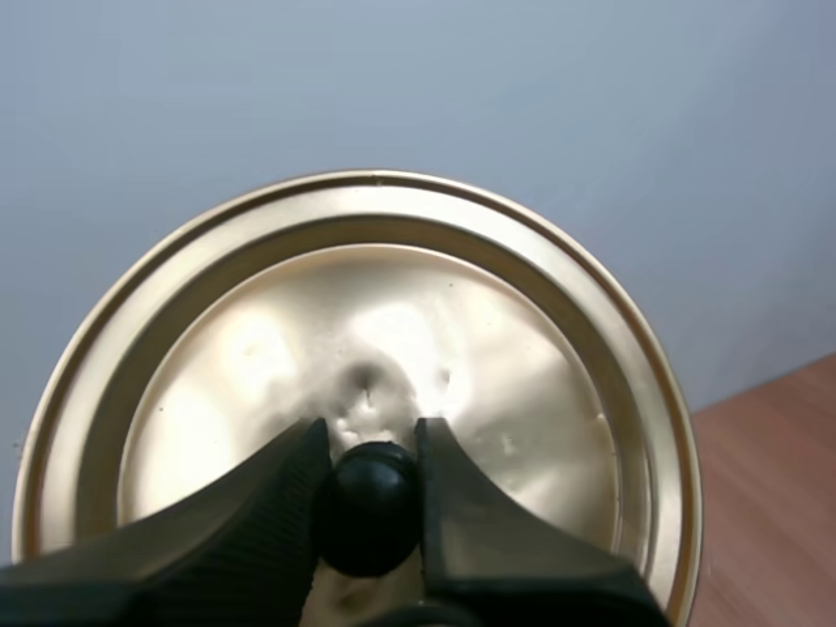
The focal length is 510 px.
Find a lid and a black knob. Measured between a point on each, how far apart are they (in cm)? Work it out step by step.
Lid: at (370, 301), depth ≈ 15.1 cm
Black knob: at (367, 506), depth ≈ 10.9 cm
Difference across the image ≈ 4.5 cm
Depth difference = 15.1 − 10.9 = 4.2 cm
Straight-line distance = √(difference across the image² + depth difference²) = √(4.5² + 4.2²) = 6.2 cm
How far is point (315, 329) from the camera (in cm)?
14.8
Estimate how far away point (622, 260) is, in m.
0.47
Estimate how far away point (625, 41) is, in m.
0.37
